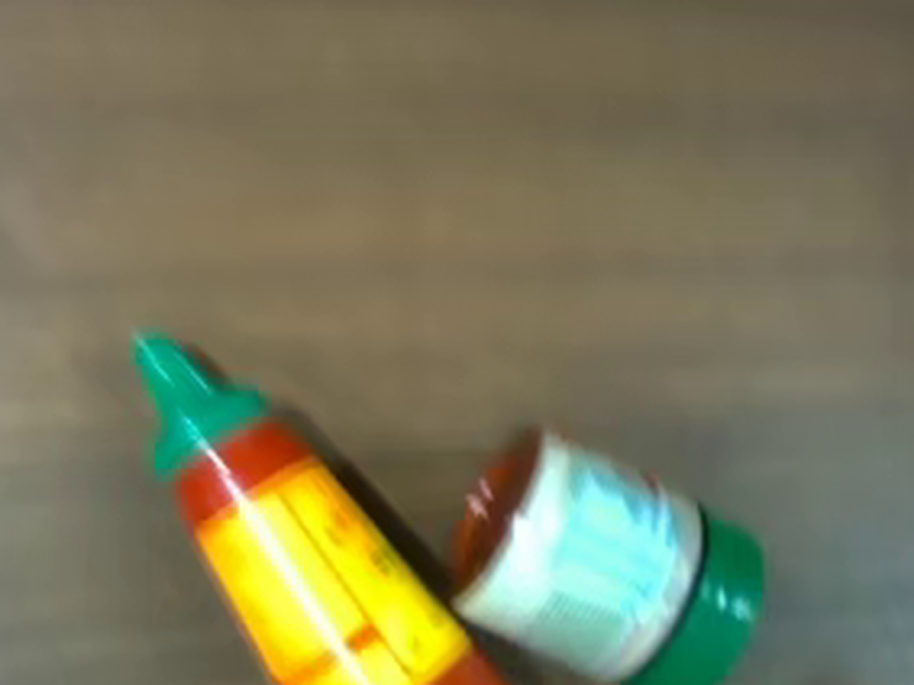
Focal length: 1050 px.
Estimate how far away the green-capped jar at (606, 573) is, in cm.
32.1
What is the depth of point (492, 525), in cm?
32.2
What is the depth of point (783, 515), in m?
0.398
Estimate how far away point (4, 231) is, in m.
0.335
